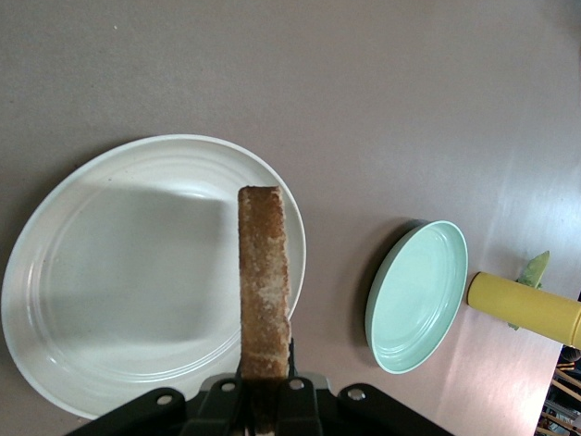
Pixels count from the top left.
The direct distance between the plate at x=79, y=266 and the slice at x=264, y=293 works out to 14.3 centimetres.
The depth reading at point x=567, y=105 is 66.3 centimetres.
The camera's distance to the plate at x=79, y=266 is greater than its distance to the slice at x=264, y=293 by 8.7 centimetres.
